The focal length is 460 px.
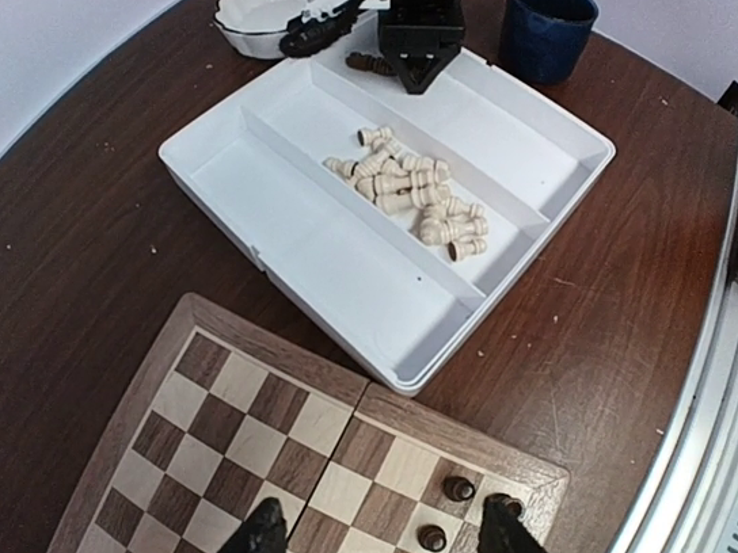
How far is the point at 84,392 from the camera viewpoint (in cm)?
29.7

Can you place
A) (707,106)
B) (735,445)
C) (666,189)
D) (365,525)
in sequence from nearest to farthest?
(365,525) → (735,445) → (666,189) → (707,106)

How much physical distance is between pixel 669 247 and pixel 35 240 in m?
0.581

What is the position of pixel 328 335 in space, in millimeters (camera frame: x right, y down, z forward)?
(-27, 40, 309)

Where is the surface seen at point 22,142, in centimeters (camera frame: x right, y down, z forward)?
(-40.6, -15.8, 41.3)

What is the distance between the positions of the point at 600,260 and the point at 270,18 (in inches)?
16.88

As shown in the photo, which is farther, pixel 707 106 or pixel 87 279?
pixel 707 106

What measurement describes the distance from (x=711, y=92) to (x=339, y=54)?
498mm

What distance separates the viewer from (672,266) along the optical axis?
33.1 cm

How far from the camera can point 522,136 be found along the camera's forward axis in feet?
1.255

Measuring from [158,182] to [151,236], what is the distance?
0.057 meters

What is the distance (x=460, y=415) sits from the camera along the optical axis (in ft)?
0.948

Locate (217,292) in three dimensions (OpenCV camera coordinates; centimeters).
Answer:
(-11.3, 1.1, 33.0)

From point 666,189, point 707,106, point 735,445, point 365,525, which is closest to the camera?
point 365,525

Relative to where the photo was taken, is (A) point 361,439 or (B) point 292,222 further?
(B) point 292,222

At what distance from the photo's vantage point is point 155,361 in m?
0.283

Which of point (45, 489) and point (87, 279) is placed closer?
point (45, 489)

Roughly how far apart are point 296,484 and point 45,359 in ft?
0.782

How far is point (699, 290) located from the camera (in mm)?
321

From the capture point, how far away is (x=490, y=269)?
329mm

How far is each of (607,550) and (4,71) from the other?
73.8cm

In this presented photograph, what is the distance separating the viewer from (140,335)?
1.036ft

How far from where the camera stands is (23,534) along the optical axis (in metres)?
0.247
